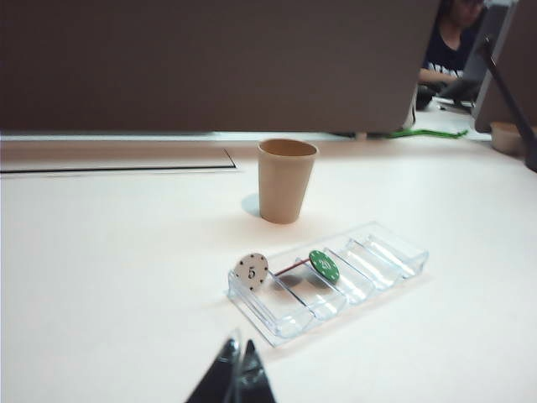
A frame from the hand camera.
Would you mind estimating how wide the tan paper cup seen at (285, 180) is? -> approx. 2.3 in
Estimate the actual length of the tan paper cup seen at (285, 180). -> approx. 4.3 in
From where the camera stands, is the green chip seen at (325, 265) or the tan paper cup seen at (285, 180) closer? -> the green chip
